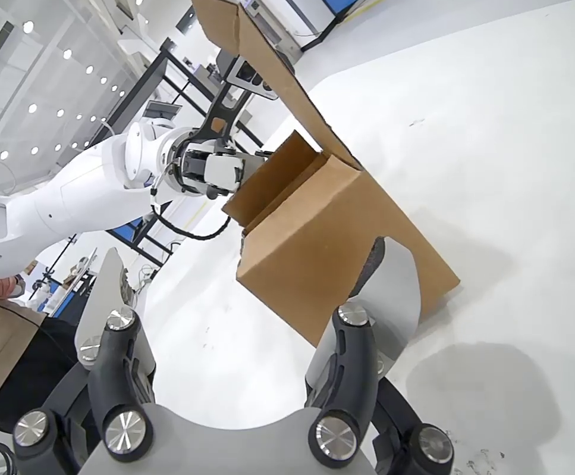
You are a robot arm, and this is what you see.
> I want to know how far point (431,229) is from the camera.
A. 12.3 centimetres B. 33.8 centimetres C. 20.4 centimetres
C
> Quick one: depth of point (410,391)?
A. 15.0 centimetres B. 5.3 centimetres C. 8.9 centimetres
A
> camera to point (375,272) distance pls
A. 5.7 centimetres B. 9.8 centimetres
B
